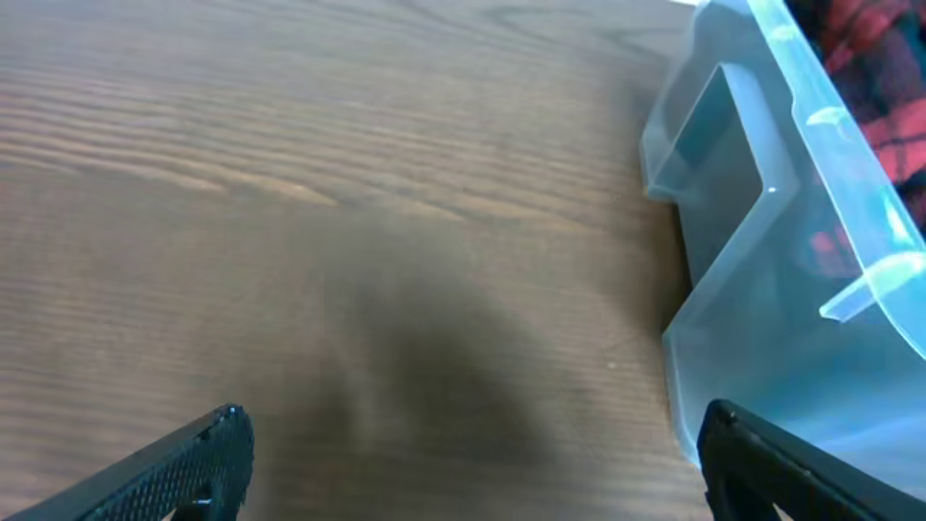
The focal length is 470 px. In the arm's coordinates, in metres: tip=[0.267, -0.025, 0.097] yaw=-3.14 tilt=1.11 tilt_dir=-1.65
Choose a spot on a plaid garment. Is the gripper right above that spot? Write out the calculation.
Plaid garment: at (865, 34)
Where the gripper would land: (416, 516)
Gap right in the image ≈ 0.149 m
Gap up in the image ≈ 0.148 m
Image right, in the arm's axes = (cos(yaw), sin(yaw)) = (cos(-3.14), sin(-3.14)) = (-1.000, -0.002)
Image up, in the arm's axes = (-sin(yaw), cos(yaw)) = (0.002, -1.000)
Move = gap right × image right + gap up × image up = 0.149 × (-1.000, -0.002) + 0.148 × (0.002, -1.000) = (-0.149, -0.148) m
Target = tip + move = (0.267, -0.025) + (-0.149, -0.148) = (0.118, -0.173) m
Length of the move = √((-0.149)² + (-0.148)²) = 0.210 m
Lined up (within 0.02 m)? 0.210 ≥ 0.02, so no
